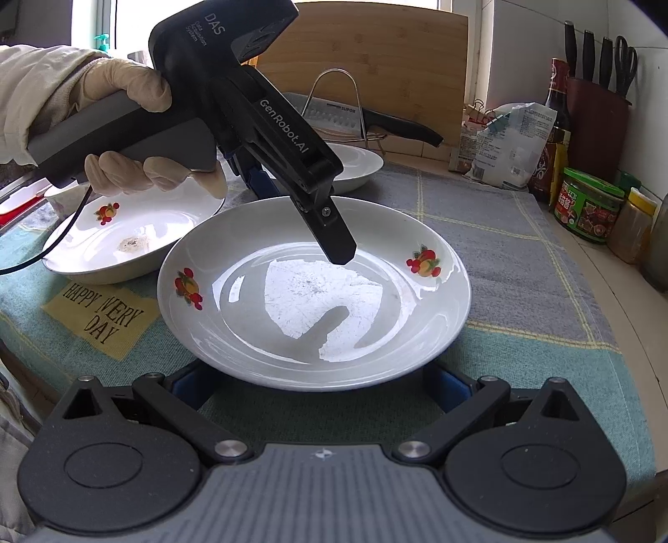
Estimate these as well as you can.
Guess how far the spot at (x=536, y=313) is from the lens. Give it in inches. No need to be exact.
8
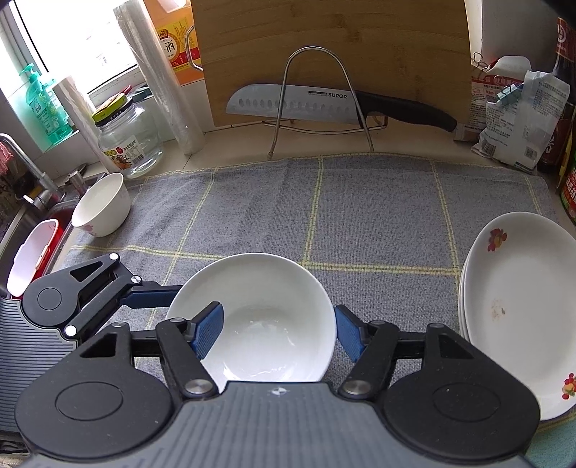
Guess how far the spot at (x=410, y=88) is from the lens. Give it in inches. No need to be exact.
10
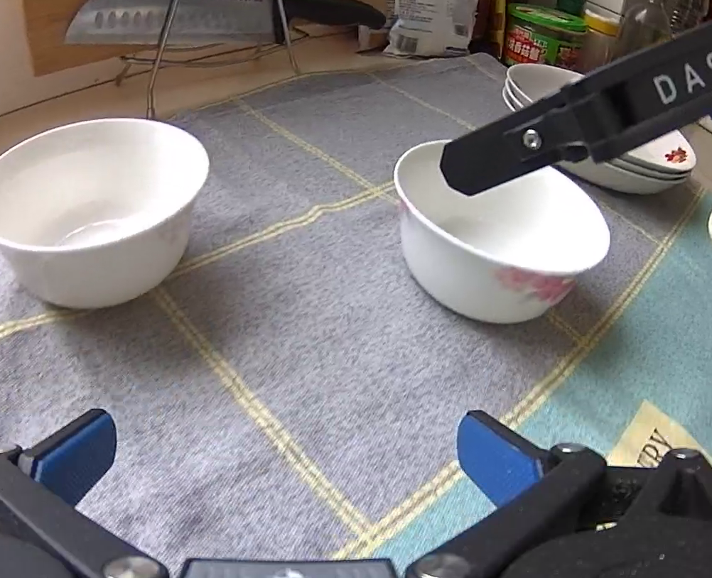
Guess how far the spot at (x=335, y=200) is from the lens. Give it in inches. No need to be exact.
13
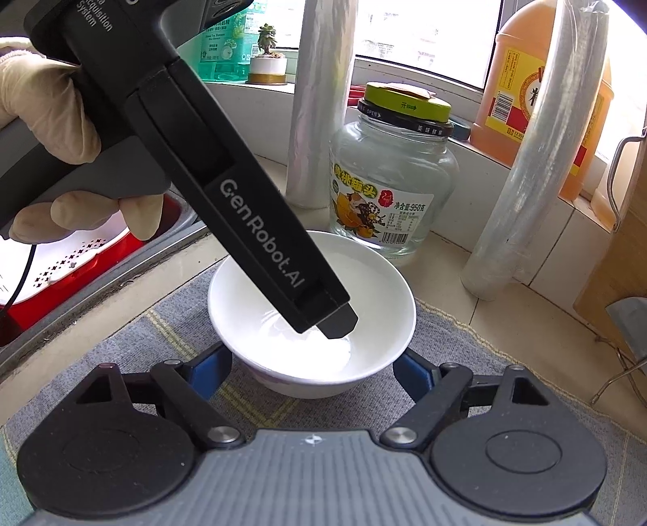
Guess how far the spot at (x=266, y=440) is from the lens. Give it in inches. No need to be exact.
2
